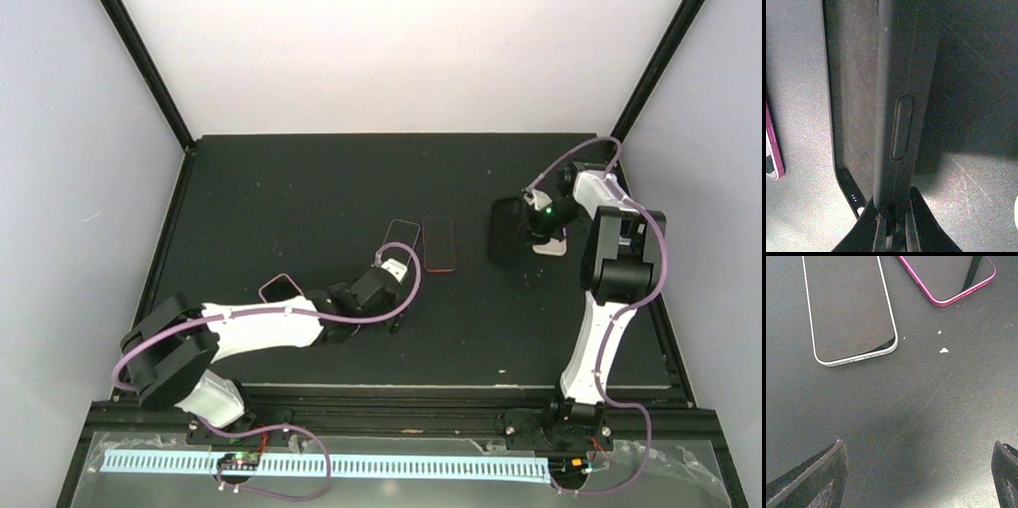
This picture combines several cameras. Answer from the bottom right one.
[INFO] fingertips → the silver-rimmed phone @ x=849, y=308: 0.153 m
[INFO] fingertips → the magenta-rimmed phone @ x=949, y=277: 0.167 m
